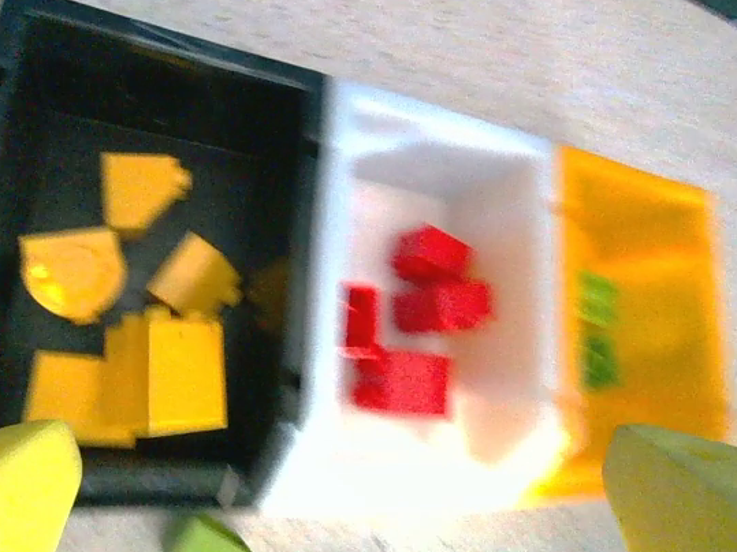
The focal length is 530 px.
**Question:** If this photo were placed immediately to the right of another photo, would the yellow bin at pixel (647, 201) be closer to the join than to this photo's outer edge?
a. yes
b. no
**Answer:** b.

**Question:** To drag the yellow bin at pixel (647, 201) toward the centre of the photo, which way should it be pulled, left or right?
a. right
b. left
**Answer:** b.

